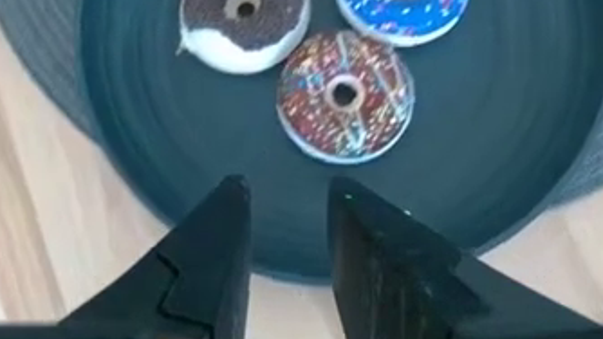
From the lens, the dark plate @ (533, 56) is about 8.7 inches away.
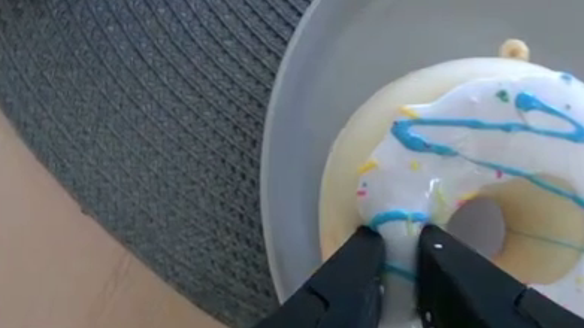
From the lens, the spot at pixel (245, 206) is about 5.6 inches away.
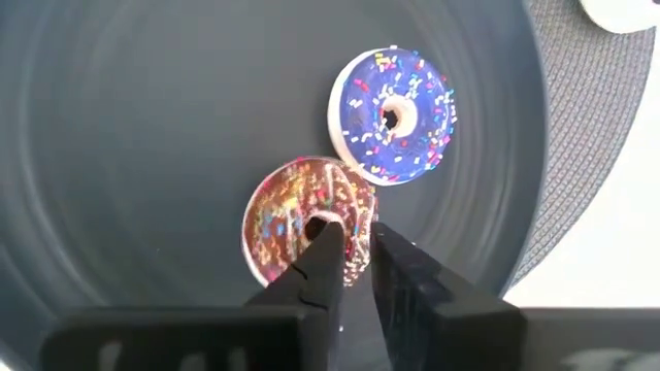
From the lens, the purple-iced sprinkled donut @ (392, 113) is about 4.6 inches away.
